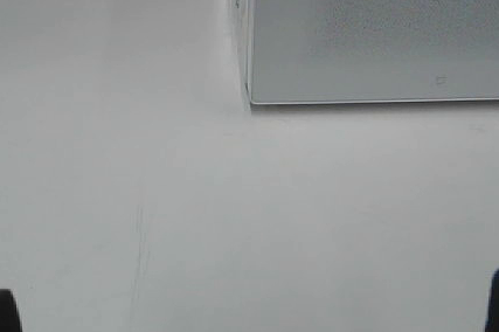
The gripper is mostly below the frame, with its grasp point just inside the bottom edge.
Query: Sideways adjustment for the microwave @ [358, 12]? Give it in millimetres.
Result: Right 88 millimetres.
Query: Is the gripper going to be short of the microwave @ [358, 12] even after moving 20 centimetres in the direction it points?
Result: Yep.
